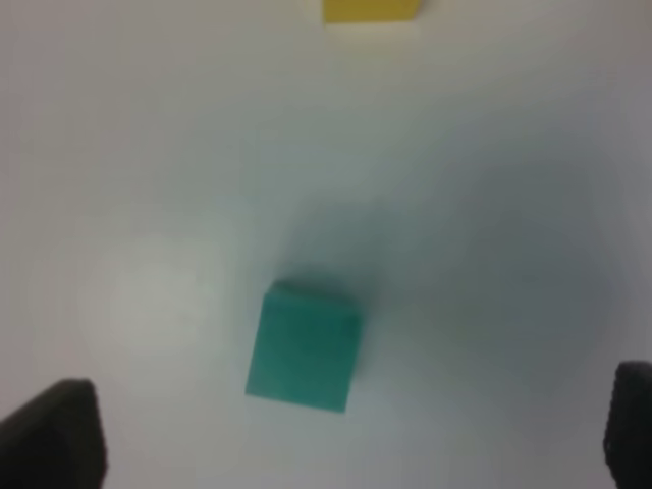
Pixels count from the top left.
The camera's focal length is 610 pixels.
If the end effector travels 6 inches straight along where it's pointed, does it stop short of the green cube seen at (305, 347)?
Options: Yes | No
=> No
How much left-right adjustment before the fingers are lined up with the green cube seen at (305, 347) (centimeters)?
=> Left 1.2 centimeters.
